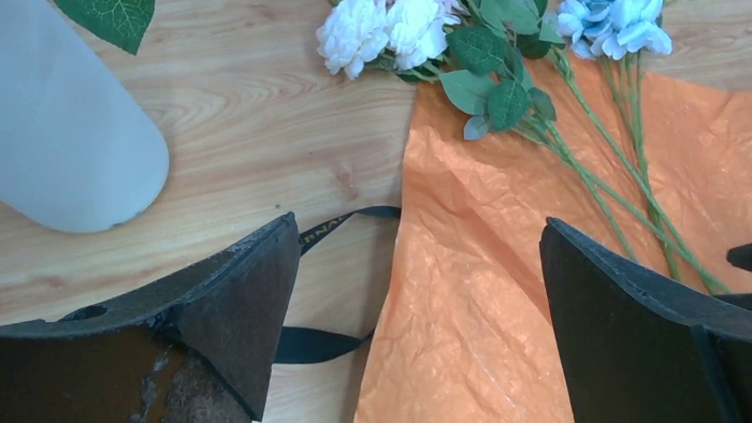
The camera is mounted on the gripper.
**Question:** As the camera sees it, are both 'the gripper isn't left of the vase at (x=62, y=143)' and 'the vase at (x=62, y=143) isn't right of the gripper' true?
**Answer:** yes

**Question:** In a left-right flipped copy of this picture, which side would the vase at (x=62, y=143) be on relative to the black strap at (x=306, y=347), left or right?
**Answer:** right

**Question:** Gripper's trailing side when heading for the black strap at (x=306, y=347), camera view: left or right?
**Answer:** right

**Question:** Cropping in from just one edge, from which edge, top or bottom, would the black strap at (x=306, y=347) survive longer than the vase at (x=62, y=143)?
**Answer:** top

